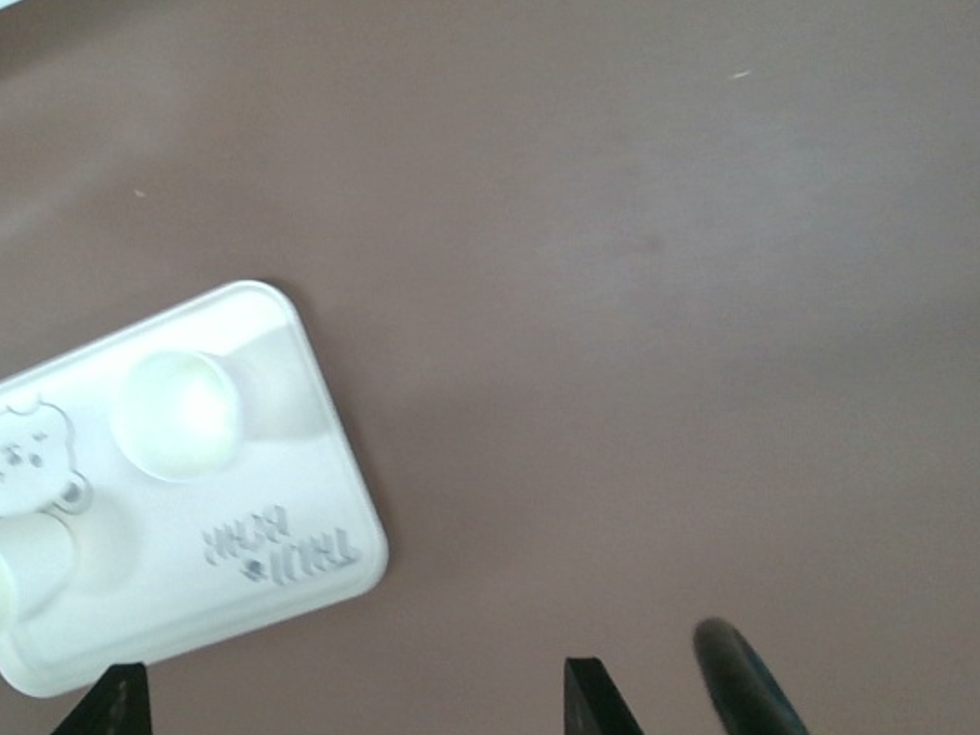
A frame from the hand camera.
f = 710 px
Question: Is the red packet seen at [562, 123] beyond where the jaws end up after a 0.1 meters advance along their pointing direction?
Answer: I can't find the red packet in this picture.

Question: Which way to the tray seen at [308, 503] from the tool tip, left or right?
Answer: Going by the photo, left.

